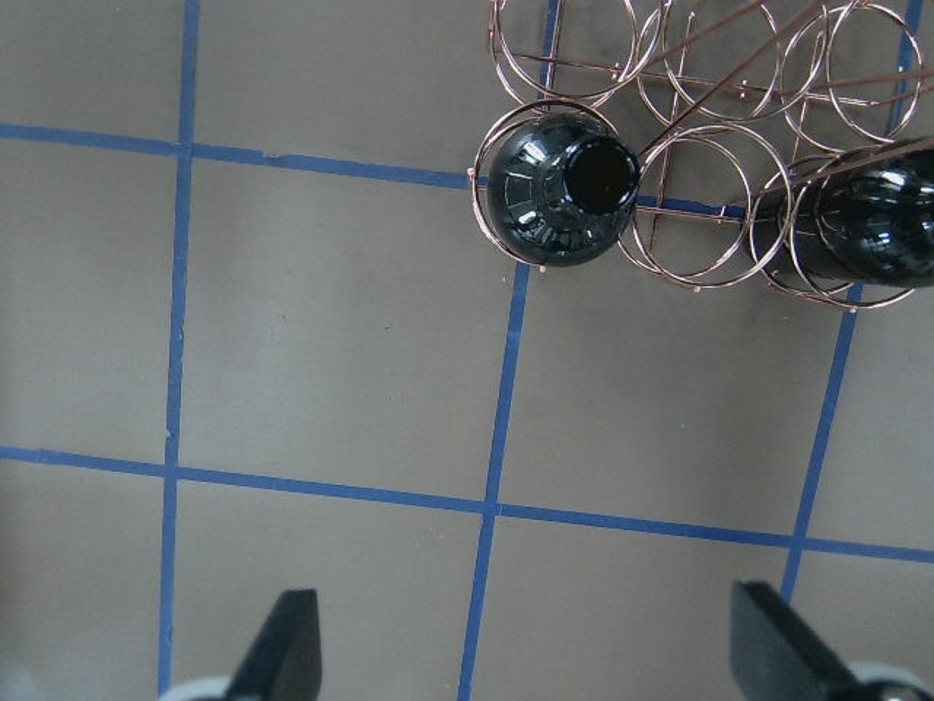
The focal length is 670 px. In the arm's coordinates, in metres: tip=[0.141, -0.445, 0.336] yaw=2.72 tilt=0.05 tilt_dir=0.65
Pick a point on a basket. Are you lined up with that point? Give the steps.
Basket: at (699, 86)
Spot straight below the gripper: (498, 367)
Error right in the image ≈ 0.139 m
Error up in the image ≈ 0.193 m
Image right, in the arm's axes = (cos(yaw), sin(yaw)) = (cos(2.72), sin(2.72)) = (-0.912, 0.409)
Image up, in the arm's axes = (-sin(yaw), cos(yaw)) = (-0.409, -0.912)
Move = error right × image right + error up × image up = 0.139 × (-0.912, 0.409) + 0.193 × (-0.409, -0.912) = (-0.206, -0.119) m
New position = tip + move = (0.141, -0.445) + (-0.206, -0.119) = (-0.065, -0.564) m
Distance to move = √((-0.206)² + (-0.119)²) = 0.238 m
Lined up (within 0.02 m)? 0.238 ≥ 0.02, so no
